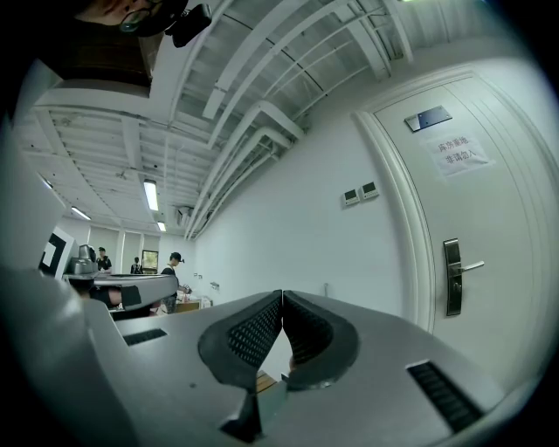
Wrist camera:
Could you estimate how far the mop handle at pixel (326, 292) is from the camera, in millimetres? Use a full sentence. The mop handle at pixel (326, 292) has a depth from the camera of 761 millimetres.
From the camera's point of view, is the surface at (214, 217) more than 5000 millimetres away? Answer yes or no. no
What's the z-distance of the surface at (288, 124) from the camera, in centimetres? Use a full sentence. The range from the camera to the surface at (288, 124) is 103.5 centimetres.
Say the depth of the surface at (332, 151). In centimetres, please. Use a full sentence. The distance between the lens and the surface at (332, 151) is 90.6 centimetres.
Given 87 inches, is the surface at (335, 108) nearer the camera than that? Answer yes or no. yes
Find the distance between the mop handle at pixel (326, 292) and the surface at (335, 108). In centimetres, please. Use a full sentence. Measured point to point, the mop handle at pixel (326, 292) and the surface at (335, 108) are 150.7 centimetres apart.
